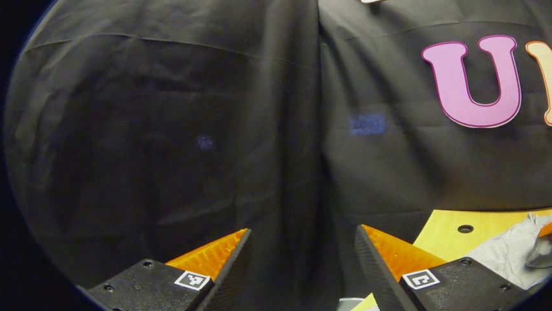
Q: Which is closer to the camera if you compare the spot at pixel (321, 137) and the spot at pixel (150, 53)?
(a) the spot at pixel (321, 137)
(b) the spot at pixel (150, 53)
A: (b) the spot at pixel (150, 53)
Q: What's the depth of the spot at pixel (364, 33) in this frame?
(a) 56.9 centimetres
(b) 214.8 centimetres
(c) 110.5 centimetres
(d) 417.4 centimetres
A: (a) 56.9 centimetres
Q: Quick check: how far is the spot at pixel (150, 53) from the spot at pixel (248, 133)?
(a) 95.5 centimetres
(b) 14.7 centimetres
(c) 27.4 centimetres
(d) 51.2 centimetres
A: (c) 27.4 centimetres
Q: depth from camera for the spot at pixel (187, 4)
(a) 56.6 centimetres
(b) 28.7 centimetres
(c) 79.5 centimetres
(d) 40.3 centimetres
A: (b) 28.7 centimetres
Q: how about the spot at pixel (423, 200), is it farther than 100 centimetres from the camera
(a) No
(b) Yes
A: (a) No
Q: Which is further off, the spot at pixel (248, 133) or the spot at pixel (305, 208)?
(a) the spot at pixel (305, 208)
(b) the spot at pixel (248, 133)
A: (a) the spot at pixel (305, 208)
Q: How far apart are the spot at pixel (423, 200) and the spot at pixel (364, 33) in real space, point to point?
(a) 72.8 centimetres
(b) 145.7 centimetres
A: (a) 72.8 centimetres
